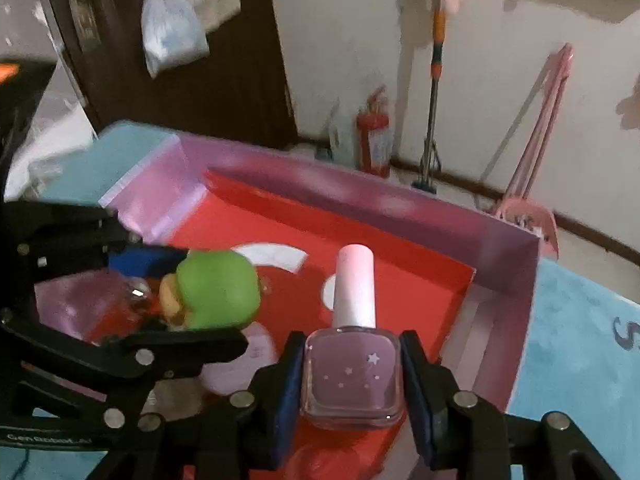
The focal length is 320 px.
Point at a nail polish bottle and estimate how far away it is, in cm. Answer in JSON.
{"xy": [350, 376], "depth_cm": 10.2}
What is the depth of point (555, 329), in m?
0.195
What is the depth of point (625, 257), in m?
1.017
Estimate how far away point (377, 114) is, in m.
1.116
